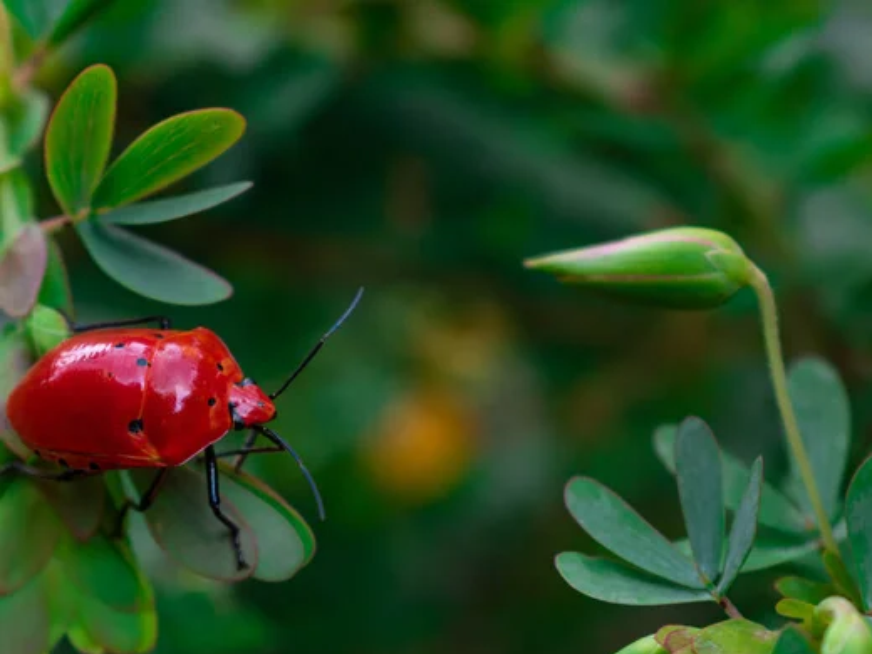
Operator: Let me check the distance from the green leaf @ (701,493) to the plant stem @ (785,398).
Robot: 0.3 inches
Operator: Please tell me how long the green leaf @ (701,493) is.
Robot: 0.4 inches
